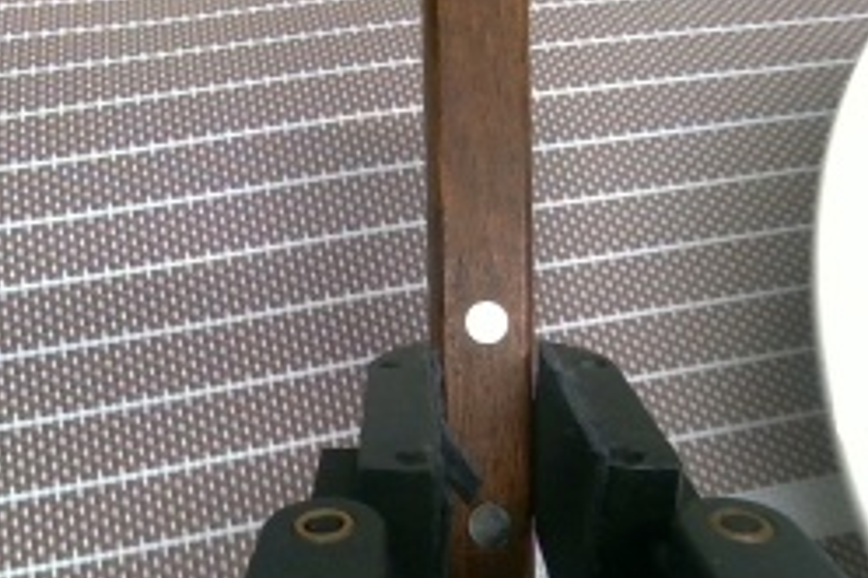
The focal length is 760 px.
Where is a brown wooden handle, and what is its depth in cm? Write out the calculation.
Pixel: (477, 96)
Endpoints: (431, 287), (529, 286)
Apparent span = √((529 - 431)² + (287 - 286)²) = 98 px
Real span ≈ 1.2 cm
Depth = focal length × real span / apparent span = 760 × 1.2 / 98 = 9.3 cm
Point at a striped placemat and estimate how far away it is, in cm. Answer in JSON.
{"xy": [180, 169], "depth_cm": 14.9}
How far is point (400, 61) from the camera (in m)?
0.160
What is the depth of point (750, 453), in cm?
14.3
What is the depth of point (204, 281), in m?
0.144
